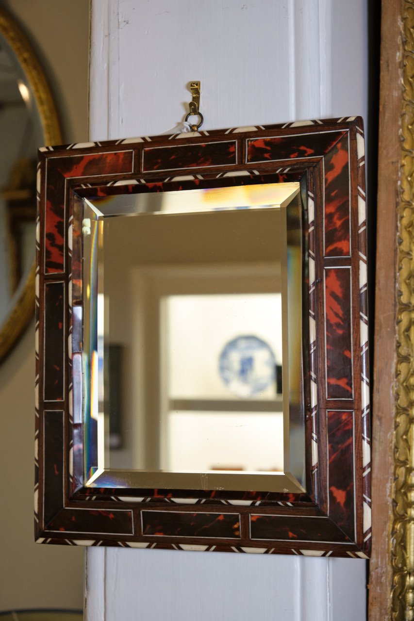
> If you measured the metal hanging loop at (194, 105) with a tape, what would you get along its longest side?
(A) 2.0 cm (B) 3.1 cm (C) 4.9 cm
(C)
